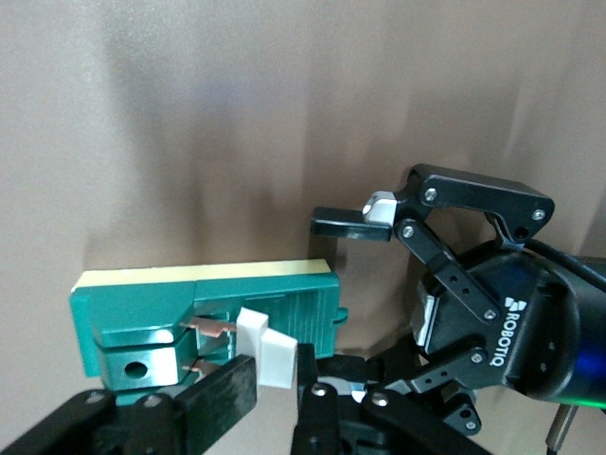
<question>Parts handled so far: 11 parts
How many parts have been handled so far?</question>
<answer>11 parts</answer>
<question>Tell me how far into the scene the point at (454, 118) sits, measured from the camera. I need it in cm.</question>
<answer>18.5</answer>
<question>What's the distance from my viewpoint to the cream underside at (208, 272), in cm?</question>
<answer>17.7</answer>
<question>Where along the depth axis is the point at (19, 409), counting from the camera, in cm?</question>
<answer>19.2</answer>
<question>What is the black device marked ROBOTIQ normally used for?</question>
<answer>It is a robot gripper used for grasping and holding objects.</answer>
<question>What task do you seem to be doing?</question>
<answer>Handling a green plastic part</answer>
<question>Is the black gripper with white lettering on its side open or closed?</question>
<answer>Open</answer>
